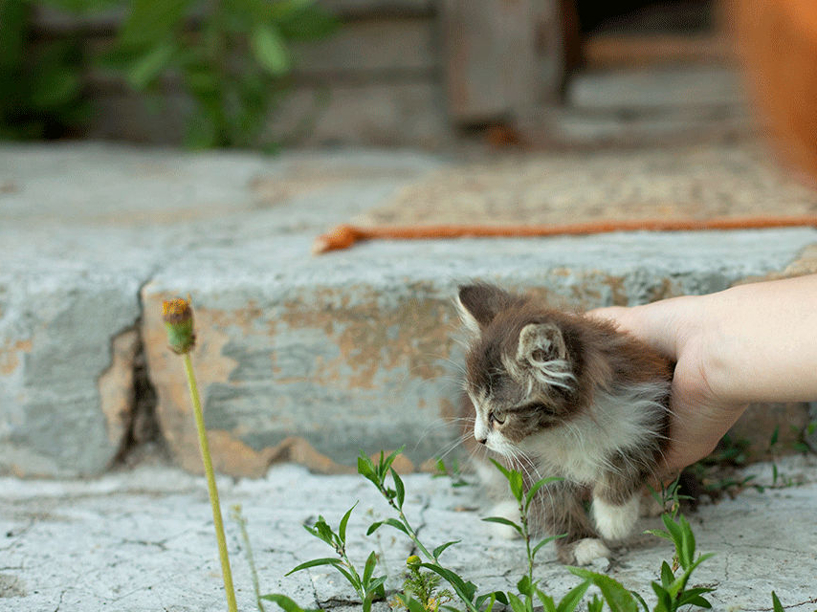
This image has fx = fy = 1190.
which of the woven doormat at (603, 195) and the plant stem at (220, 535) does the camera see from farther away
The woven doormat.

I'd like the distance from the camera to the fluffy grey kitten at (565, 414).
About 728 mm.

